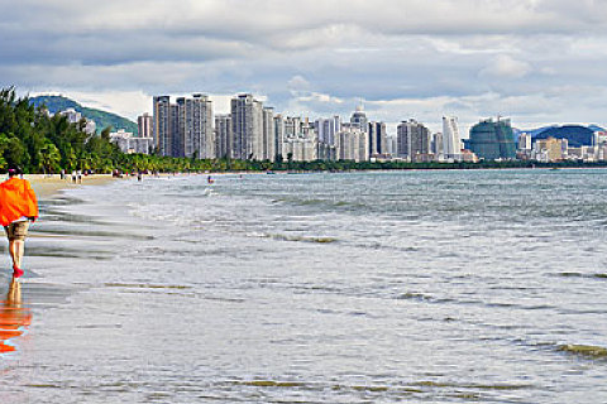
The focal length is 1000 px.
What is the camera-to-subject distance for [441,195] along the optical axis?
247ft

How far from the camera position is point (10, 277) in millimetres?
14976

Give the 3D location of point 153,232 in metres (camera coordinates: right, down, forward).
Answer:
(-4.21, 0.87, 27.94)

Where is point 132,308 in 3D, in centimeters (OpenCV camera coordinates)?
(-204, 127, 1182)

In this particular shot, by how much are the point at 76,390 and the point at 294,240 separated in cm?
1833

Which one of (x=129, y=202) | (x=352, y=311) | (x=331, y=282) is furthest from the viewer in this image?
(x=129, y=202)

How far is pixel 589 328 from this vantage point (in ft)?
35.9

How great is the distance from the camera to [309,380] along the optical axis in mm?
7813

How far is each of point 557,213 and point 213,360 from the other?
37046 mm

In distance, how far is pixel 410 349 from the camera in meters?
9.45

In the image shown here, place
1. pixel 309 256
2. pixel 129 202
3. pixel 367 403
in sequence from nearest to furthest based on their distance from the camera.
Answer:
1. pixel 367 403
2. pixel 309 256
3. pixel 129 202

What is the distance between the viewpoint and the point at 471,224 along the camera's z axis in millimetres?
35351

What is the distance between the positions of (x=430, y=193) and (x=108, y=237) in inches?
2212

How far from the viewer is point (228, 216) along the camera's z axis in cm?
3980

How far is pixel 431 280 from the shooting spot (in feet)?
52.4

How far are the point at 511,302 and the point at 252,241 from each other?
12.1m

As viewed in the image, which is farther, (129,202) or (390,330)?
(129,202)

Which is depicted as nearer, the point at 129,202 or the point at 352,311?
the point at 352,311

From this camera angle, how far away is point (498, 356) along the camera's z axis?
9134 millimetres

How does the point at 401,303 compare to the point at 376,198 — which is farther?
the point at 376,198

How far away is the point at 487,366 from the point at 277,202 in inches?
1980

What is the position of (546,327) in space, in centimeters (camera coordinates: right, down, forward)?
(264, 137, 1103)

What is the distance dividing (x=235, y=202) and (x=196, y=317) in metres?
48.4
